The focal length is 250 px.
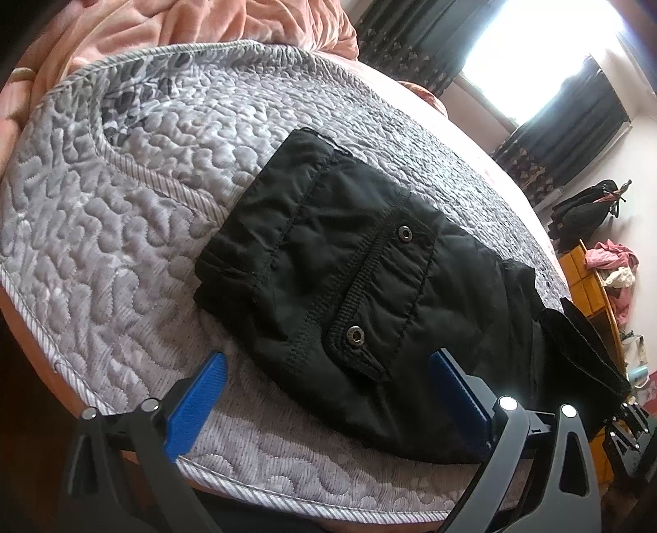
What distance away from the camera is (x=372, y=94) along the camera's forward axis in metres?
0.51

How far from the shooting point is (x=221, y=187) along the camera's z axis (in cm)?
17.6

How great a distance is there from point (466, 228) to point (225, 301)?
0.34 metres

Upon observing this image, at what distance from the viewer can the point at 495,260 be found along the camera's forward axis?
23.9cm

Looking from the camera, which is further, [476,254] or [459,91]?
[459,91]

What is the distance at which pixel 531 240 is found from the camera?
60.9 cm

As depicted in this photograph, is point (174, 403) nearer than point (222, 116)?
Yes

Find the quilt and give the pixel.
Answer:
(102, 229)

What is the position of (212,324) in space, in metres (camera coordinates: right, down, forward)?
(-0.068, 0.027, 0.137)

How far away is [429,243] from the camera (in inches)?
6.95

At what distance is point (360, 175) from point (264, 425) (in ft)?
0.57

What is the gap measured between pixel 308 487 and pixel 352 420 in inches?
1.95

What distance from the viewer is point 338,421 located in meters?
0.12

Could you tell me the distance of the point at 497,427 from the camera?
0.06 meters

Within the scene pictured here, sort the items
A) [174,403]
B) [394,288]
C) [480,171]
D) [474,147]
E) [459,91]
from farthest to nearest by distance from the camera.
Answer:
[459,91] > [474,147] > [480,171] > [394,288] > [174,403]

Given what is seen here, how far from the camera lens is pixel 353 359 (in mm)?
131

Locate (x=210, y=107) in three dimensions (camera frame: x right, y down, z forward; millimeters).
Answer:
(-129, -189, 208)

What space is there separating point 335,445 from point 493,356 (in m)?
0.15
